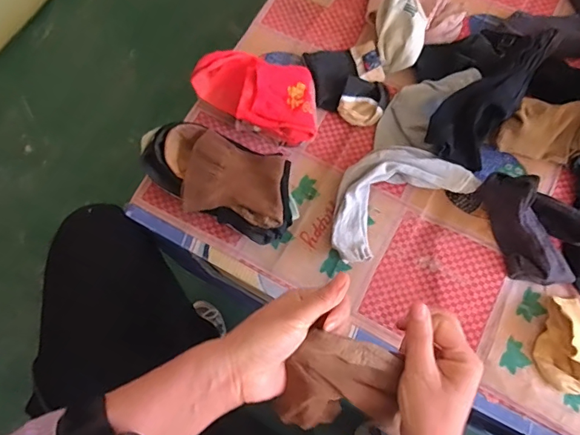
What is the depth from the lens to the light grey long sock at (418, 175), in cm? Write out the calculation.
Edges: (340, 257), (471, 172)
Actual size parallel to the image plane ≈ 20.2 cm
Size in the image = √((471 - 340)² + (257 - 172)²) = 156 px
Focal length ≈ 440 px
Distance = focal length × actual size / size in the image = 440 × 20.2 / 156 = 57.0 cm
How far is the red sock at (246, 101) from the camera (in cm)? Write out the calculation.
Edges: (193, 68), (317, 131)
Actual size parallel to the image plane ≈ 19.0 cm
Size in the image = √((317 - 193)² + (131 - 68)²) = 139 px
Distance = focal length × actual size / size in the image = 440 × 19.0 / 139 = 60.1 cm
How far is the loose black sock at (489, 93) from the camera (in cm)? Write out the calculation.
Edges: (550, 30), (465, 168)
Actual size parallel to the image plane ≈ 22.0 cm
Size in the image = √((550 - 465)² + (168 - 30)²) = 162 px
Distance = focal length × actual size / size in the image = 440 × 22.0 / 162 = 59.8 cm
